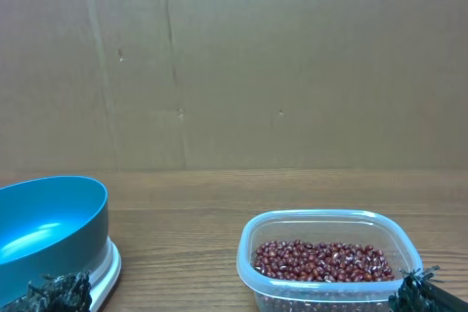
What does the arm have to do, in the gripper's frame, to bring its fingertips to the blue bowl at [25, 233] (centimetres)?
left by 26.2; down by 14.7; forward by 23.7
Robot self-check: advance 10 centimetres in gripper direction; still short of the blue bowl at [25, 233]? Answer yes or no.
yes
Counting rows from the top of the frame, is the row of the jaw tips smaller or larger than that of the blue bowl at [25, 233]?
larger
